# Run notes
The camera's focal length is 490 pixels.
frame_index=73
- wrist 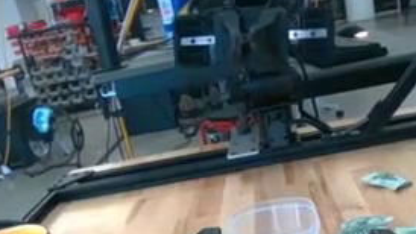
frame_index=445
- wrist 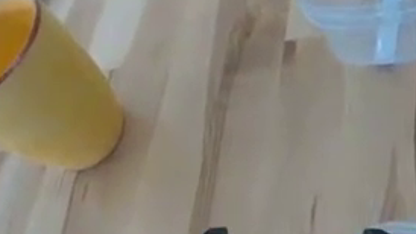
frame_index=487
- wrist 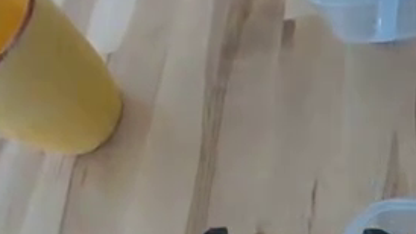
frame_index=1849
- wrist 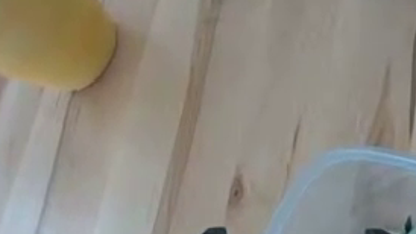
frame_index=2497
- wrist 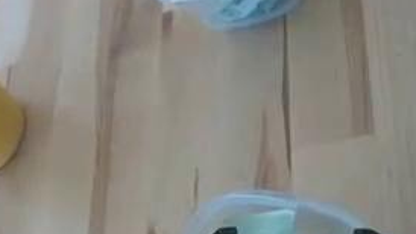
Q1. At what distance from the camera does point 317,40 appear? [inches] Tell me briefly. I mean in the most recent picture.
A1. Looks like 10.6 in.

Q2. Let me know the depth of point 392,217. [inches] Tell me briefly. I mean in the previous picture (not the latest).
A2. Maybe 7.8 in.

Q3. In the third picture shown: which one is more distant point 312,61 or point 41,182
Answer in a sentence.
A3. It would be point 41,182.

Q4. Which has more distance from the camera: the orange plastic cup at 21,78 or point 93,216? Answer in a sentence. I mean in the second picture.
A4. The farther one is point 93,216.

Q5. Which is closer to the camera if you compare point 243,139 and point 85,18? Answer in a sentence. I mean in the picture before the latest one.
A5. I'd say point 243,139.

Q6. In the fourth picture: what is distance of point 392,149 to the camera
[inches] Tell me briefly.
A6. Depth: 8.3 in.

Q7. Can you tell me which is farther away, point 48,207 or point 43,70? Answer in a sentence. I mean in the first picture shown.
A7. Point 43,70 is the farther one.

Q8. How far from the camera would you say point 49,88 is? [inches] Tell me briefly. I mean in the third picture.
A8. Estimated at 11.5 in.

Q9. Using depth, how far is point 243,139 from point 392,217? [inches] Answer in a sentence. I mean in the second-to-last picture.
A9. That's roughly 3.5 in.

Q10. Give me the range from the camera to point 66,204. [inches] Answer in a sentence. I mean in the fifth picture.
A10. The depth is 12.5 in.

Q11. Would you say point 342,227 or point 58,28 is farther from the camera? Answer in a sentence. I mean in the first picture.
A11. Point 58,28 is the farther one.

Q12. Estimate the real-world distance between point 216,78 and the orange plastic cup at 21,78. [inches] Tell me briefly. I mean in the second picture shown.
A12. Roughly 5.0 in.

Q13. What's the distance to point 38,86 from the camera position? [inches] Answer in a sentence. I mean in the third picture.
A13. Point 38,86 sits about 11.3 in away.

